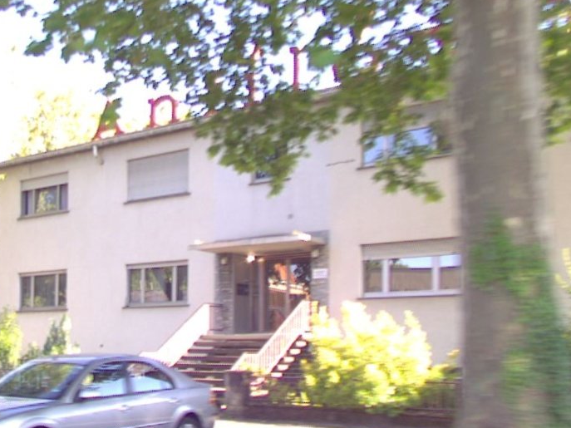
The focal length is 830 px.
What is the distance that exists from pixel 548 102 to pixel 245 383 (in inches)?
419

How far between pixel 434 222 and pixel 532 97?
13.6 metres

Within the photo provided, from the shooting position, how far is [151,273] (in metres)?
25.3

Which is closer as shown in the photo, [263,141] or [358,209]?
[263,141]

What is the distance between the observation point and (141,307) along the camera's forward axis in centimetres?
2483

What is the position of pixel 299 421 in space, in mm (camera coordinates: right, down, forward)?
(277, 3753, 15558)

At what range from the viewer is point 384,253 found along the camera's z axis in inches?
843

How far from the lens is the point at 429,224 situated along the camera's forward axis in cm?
2082

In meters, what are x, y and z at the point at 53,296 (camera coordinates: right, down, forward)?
(-7.84, 2.65, 27.46)

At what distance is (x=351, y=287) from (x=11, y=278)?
12.9 meters

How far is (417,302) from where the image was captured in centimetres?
2072

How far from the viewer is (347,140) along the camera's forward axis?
873 inches

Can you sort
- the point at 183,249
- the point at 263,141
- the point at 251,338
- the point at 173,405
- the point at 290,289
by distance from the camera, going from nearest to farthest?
the point at 173,405
the point at 263,141
the point at 251,338
the point at 183,249
the point at 290,289

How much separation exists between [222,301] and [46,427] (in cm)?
1491

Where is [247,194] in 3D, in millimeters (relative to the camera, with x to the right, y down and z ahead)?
(-1098, -526, 23494)

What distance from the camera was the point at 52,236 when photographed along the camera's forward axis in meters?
27.2

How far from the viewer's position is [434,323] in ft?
67.0

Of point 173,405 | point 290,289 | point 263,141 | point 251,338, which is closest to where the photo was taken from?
point 173,405

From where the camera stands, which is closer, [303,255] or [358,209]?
[358,209]

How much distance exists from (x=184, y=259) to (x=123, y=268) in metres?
2.27

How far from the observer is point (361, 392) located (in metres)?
15.1

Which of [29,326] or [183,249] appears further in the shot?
[29,326]

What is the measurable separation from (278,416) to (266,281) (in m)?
8.74
